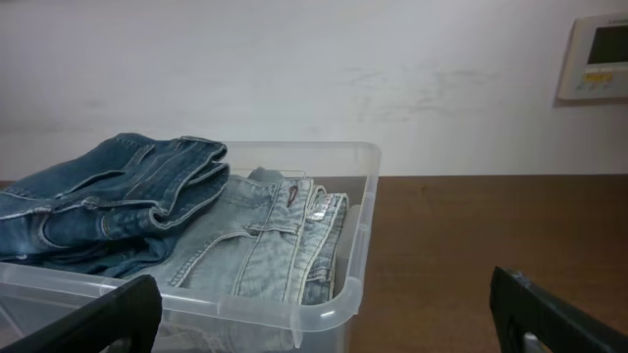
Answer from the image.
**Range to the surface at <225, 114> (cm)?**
Roughly 62.6 centimetres

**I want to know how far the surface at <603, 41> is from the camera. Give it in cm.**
Roughly 48.7 centimetres

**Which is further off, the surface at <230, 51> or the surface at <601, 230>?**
The surface at <230, 51>

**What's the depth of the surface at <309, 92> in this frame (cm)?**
Roughly 58.6 centimetres

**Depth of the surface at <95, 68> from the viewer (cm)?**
Roughly 62.4 centimetres

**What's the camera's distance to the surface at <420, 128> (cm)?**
Roughly 58.3 centimetres

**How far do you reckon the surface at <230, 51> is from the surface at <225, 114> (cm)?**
Roughly 11.8 centimetres

